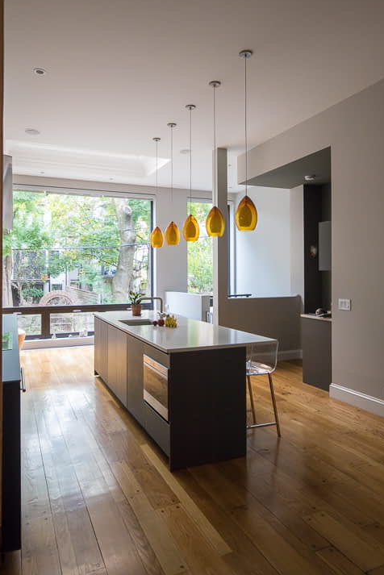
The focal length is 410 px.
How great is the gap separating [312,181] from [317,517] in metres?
4.50

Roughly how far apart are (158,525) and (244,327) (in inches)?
150

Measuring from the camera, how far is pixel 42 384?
483 cm

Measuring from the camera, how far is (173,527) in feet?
6.84

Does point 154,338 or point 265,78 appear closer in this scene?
point 154,338

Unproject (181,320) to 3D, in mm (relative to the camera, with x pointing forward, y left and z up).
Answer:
(4273, 104, -339)

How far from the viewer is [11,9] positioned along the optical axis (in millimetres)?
2633

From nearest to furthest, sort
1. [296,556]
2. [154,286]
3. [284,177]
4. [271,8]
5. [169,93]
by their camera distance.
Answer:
[296,556], [271,8], [169,93], [284,177], [154,286]

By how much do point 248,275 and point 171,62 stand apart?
560 centimetres

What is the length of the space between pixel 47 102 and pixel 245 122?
2116 millimetres

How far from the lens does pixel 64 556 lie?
1869 mm

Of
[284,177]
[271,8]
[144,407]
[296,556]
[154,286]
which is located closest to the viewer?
[296,556]

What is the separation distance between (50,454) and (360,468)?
2105 mm

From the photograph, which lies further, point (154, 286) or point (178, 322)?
point (154, 286)

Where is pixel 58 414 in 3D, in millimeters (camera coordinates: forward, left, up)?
(3776, 1214, -1151)

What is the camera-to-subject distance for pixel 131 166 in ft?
23.7

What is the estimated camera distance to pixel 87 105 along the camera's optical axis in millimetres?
4163

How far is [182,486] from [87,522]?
60cm

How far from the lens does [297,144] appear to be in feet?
15.5

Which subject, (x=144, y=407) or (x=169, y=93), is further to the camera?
(x=169, y=93)

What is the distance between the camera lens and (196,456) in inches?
108

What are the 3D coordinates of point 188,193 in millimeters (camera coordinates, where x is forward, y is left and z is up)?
(8322, 74, 1906)

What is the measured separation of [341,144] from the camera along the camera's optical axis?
13.4ft
